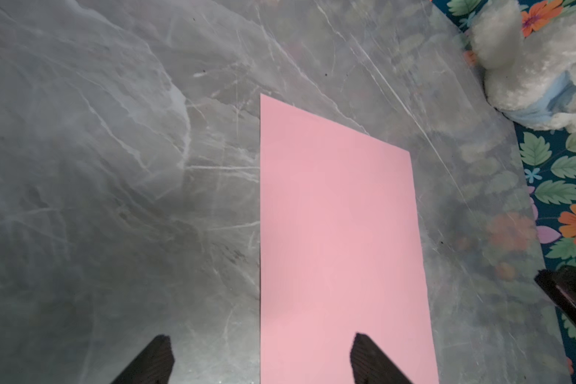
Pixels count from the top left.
Operator: Compute the distance from the fingertips to the paper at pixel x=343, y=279. (Unit: cm) No need to be exact. Format: JSON
Robot: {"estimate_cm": 13}
